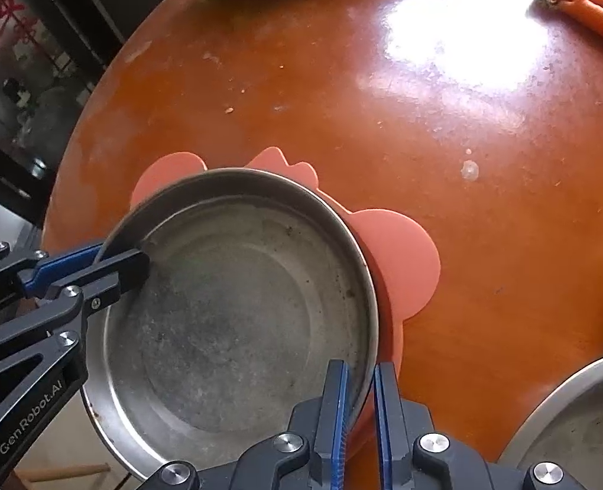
[request] Depth to the spot at pixel 287,50, please.
[reply] 254 mm
[request] What distance is the spot at pixel 233,295 from the camera at?
[reply] 155 mm
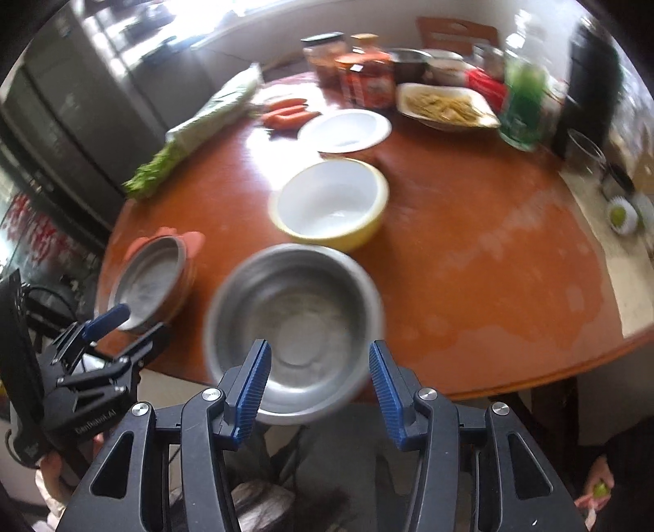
[request] Depth to the spot at pixel 320,136, please.
[reply] 309 mm
[request] What distance is the spot at pixel 245,185 from the camera at?
[reply] 351 mm
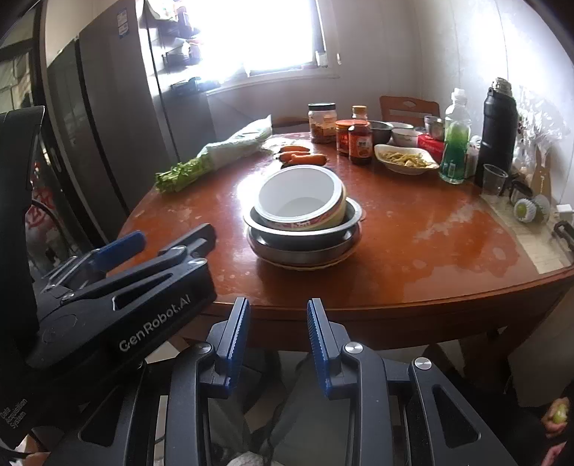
[request] Depth to the spot at pixel 460,224, please.
[reply] 328 mm
[request] What distance is the spot at pixel 349,143 from the camera at?
[reply] 551 mm
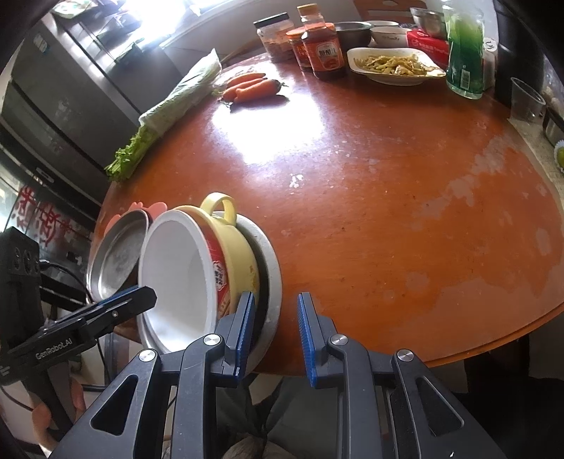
[request] Depth to the spot at pixel 379,217, please.
[reply] 173 mm
[request] What distance is the spot at pixel 287,168 from the camera at?
[reply] 236 mm
